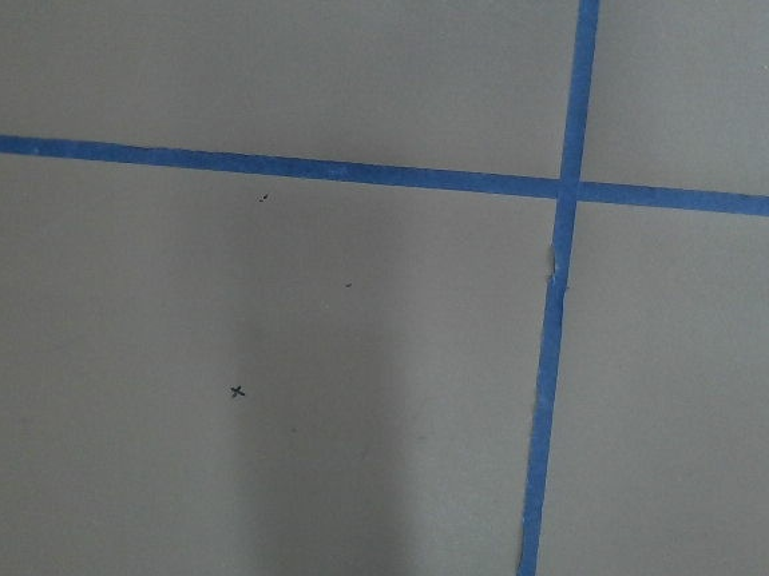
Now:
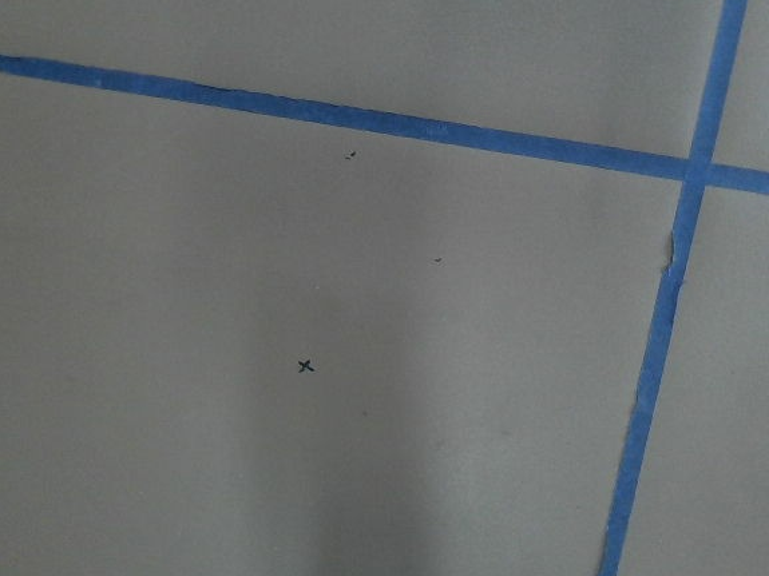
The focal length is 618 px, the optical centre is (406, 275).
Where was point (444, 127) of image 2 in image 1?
[344, 167]
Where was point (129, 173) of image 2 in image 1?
[67, 228]
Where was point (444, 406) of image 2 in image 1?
[366, 418]
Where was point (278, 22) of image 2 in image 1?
[191, 86]
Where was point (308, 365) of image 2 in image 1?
[239, 390]
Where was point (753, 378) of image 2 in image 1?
[639, 370]
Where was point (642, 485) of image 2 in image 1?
[551, 477]
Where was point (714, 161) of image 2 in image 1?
[582, 179]
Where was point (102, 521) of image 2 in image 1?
[61, 552]
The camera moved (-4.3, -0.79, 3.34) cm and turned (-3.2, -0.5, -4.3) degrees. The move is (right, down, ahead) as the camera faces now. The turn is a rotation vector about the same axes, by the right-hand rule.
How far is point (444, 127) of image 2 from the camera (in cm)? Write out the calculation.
Same point in image 1: (344, 167)
Lens distortion: small
Corrected for the turn = (344, 167) rotated by (3.2, 0.5, 4.3) degrees = (358, 127)
Parallax in x = 358 - 444 = -86 px
Pixels from centre = 358 - 406 = -48 px
Depth = (focal length * move right - pixels from centre * move ahead) / parallax = (618 * (-4.3) - (-48) * 3.34) / (-86) = (-2657.4 - (-160.32)) / (-86) = -2497.08 / (-86) = 29.0 cm
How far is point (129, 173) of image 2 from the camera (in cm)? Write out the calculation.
Same point in image 1: (67, 228)
Lens distortion: small
Corrected for the turn = (67, 228) rotated by (3.2, 0.5, 4.3) degrees = (77, 168)
Parallax in x = 77 - 129 = -52 px
Pixels from centre = 77 - 406 = -329 px
Depth = (focal length * move right - pixels from centre * move ahead) / parallax = (618 * (-4.3) - (-329) * 3.34) / (-52) = (-2657.4 - (-1098.86)) / (-52) = -1558.54 / (-52) = 30.0 cm
